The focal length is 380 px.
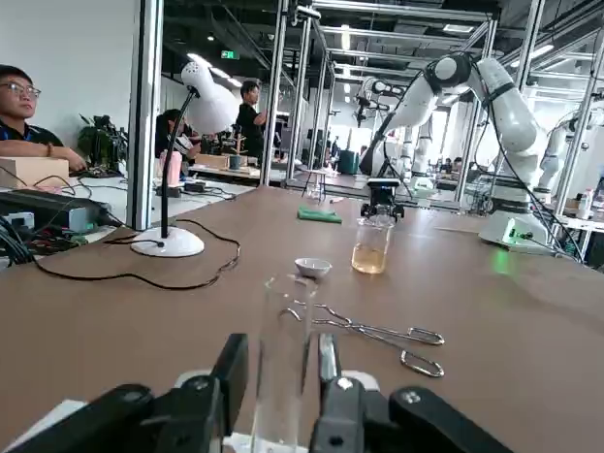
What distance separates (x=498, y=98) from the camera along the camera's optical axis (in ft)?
3.769

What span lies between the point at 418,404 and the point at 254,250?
72.0 cm

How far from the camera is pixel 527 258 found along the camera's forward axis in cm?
106.2

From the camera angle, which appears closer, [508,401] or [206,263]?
[508,401]

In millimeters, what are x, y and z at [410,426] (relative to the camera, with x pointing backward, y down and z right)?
(-94, 51, 27)

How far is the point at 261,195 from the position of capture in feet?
5.545

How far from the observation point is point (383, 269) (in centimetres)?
77.2

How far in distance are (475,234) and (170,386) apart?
127.3 cm

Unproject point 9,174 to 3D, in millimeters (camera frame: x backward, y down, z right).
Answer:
(-1157, -161, -903)

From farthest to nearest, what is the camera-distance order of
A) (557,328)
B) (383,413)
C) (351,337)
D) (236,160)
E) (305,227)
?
(236,160) > (305,227) > (557,328) > (351,337) > (383,413)

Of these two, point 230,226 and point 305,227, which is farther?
point 305,227

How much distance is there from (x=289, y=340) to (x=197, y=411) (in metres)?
0.047

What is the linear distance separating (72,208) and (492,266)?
96.8 centimetres

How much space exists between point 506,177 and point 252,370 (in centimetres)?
111.2

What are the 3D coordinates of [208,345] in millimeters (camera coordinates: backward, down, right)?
(-416, 133, -103)

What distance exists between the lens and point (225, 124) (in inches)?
30.61

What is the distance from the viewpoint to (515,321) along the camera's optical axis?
596 millimetres

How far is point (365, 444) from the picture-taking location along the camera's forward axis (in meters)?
0.080

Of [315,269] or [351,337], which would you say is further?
[315,269]

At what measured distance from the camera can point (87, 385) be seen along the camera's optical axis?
1.078 ft

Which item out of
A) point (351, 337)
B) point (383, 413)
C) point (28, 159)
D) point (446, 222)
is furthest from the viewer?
point (446, 222)

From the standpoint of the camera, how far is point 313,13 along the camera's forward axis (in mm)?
1761

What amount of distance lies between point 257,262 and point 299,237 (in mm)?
260
